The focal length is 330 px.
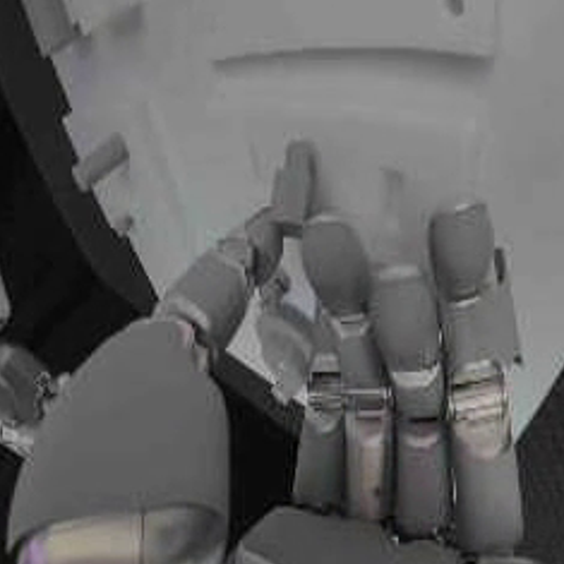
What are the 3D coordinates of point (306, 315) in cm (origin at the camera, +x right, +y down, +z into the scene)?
(1.4, 1.6, 19.6)

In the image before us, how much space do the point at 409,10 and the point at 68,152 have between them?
1.298 feet

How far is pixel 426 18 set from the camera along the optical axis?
0.072 metres

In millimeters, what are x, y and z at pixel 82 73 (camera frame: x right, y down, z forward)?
(-153, -133, 213)

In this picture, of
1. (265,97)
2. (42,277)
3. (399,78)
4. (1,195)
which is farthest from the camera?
(42,277)

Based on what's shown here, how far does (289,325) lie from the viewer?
0.642 ft

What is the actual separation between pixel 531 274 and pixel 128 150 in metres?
0.228

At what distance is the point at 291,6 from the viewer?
0.093m

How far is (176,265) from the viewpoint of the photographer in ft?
0.912

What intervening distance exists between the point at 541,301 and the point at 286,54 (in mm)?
117

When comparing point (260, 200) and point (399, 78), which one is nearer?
point (399, 78)

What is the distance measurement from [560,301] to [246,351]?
251 mm

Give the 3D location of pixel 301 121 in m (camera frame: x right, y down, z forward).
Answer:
(0.007, -0.048, 0.118)

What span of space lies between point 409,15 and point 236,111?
0.080 m

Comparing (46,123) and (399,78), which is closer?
(399,78)

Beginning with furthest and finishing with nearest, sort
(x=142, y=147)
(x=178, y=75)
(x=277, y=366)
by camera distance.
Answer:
1. (x=277, y=366)
2. (x=142, y=147)
3. (x=178, y=75)

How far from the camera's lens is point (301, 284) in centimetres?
18.4

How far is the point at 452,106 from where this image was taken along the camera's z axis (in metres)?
0.087

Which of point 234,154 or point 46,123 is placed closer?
point 234,154

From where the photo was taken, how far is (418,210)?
0.348 feet

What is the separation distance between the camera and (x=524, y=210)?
8.8 cm

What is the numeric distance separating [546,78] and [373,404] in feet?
0.296

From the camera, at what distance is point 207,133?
6.40 inches
